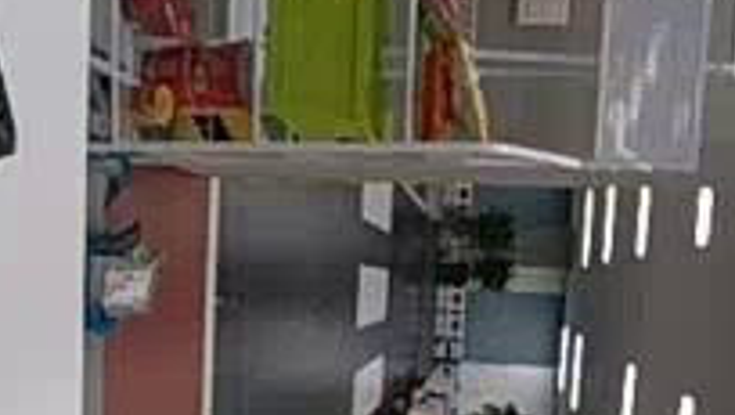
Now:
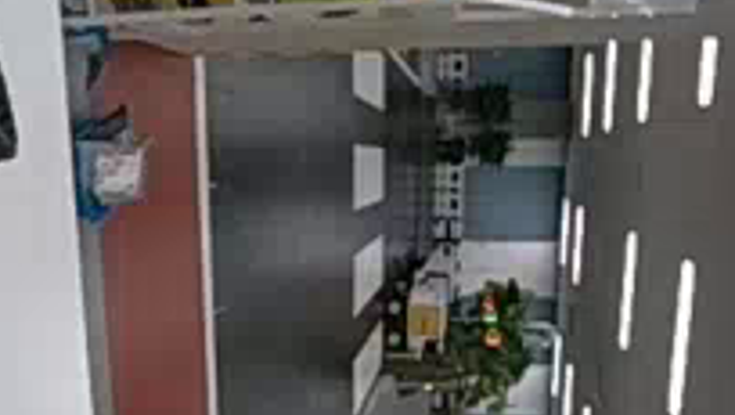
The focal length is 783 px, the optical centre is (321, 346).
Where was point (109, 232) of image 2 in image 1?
[114, 346]
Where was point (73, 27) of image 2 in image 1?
[97, 152]
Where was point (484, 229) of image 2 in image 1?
[484, 351]
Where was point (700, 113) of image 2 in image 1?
[697, 253]
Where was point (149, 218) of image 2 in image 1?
[154, 332]
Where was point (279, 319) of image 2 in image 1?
out of view
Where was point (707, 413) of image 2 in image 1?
out of view
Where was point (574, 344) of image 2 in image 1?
out of view
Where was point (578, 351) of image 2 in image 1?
out of view
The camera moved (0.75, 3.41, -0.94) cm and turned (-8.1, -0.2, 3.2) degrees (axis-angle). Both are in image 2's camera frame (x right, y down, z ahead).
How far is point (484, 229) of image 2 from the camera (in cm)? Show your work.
Same point in image 1: (484, 351)
Lens distortion: small
With the camera's turn undone = (484, 351) rotated by (8.1, 0.2, -3.2) degrees = (485, 230)
Parallax in x = 485 - 484 = 1 px, too small to triangulate
Estimated depth ≈ 1066.9 cm
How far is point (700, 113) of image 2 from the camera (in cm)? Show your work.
Same point in image 1: (697, 253)
Lens distortion: small
With the camera's turn undone = (697, 253) rotated by (8.1, 0.2, -3.2) degrees = (702, 116)
Parallax in y = 116 - 113 = 3 px, too small to triangulate
Estimated depth ≈ 600.4 cm
